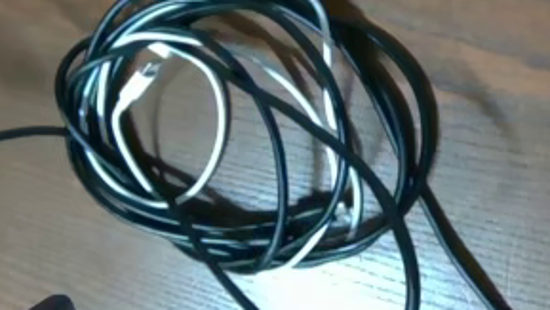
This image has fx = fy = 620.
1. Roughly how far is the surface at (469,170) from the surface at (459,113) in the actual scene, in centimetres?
around 2.4 cm
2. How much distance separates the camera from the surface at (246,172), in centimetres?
around 29.1 cm
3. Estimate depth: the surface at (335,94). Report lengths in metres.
around 0.257 m
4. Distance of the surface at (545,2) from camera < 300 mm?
yes
